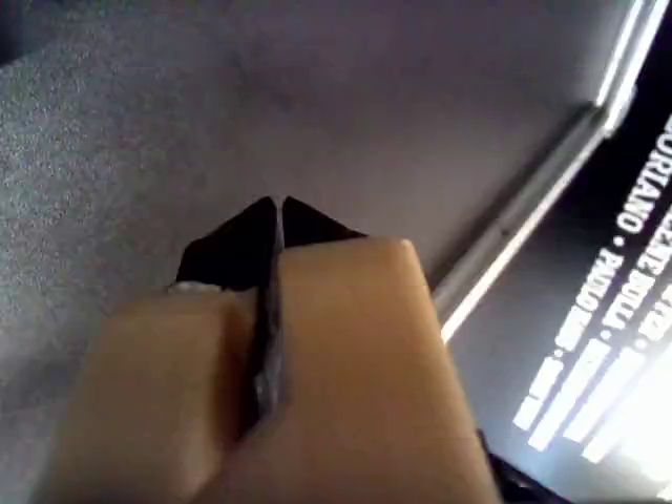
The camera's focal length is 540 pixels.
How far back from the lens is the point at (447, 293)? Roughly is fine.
Roughly 378 mm
